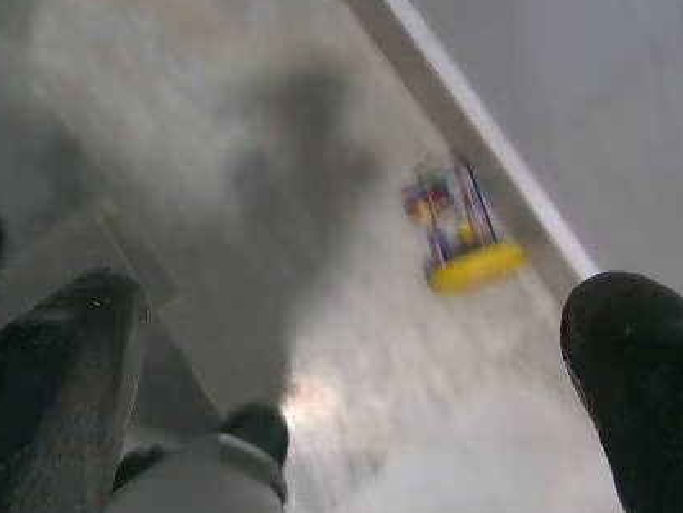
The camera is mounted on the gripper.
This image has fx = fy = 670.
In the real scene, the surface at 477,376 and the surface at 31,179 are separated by 18.3 in, point to point.
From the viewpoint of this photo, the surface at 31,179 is 24.4 in away.
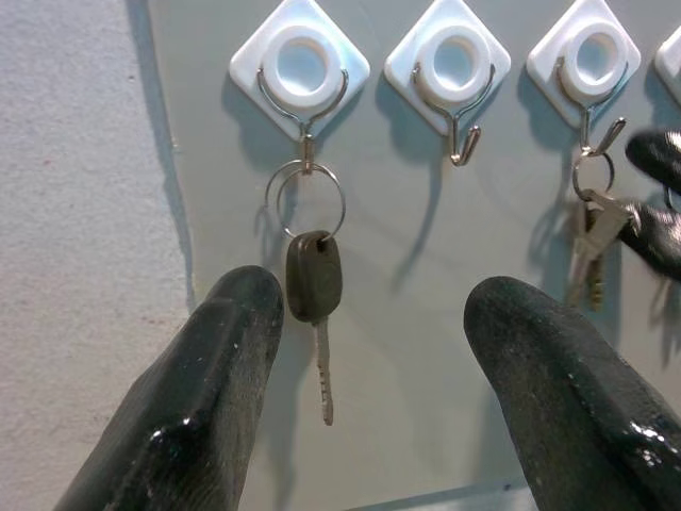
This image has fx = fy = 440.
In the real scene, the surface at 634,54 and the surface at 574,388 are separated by 7.4 in, point to point.
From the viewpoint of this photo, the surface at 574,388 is 2.5 in away.
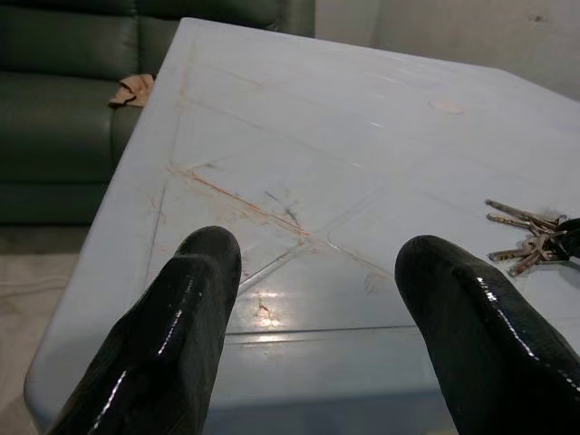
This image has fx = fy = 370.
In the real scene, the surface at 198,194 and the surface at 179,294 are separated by 7.4 in, point to point.
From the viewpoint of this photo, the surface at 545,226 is 11.2 in away.
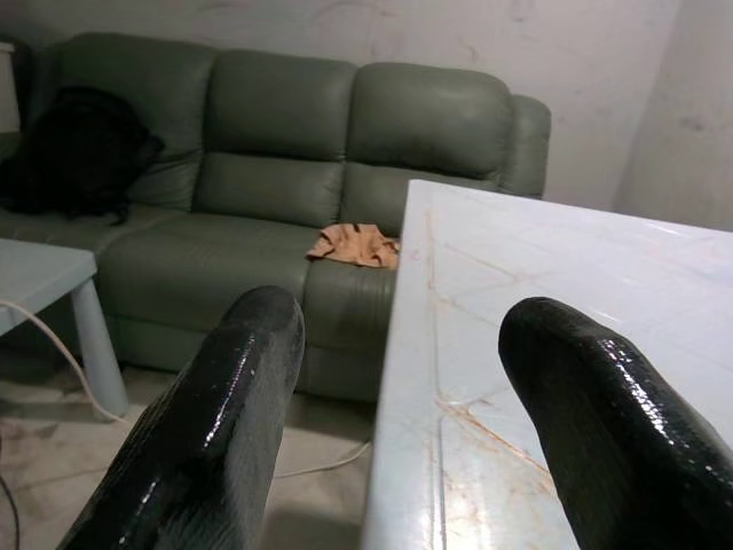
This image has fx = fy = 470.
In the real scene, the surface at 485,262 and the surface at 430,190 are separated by 13.2 in, point to point.
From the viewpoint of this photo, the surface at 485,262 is 20.4 in away.
